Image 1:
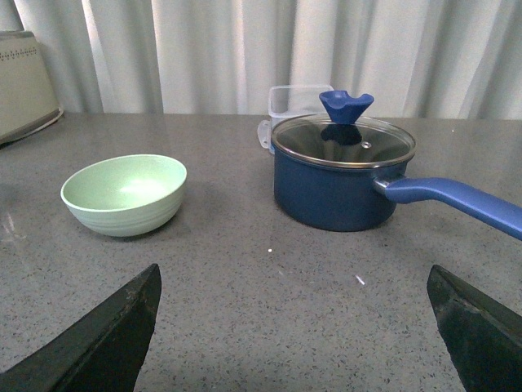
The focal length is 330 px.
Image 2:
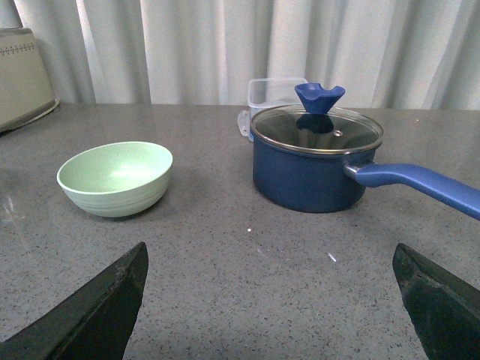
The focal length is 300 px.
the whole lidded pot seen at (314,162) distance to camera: 33.7 cm
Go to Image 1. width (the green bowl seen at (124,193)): 11.7 cm
